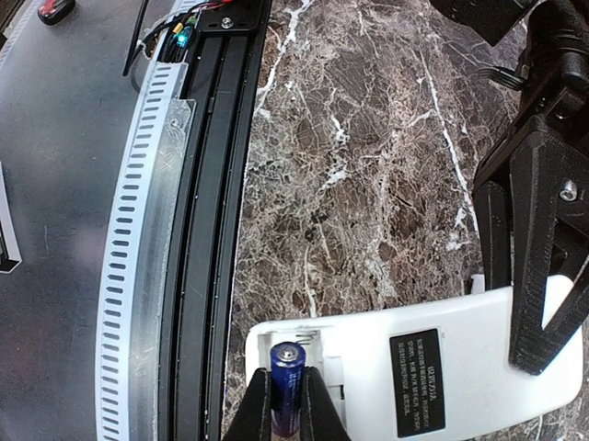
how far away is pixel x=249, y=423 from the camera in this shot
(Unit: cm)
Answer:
about 6.2 cm
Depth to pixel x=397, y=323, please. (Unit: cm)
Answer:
about 9.5 cm
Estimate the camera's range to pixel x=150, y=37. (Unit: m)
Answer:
about 0.318 m
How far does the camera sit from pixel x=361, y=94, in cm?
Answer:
about 29.5 cm
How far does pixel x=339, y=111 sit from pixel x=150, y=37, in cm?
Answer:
about 25.0 cm
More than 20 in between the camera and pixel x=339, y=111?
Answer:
no
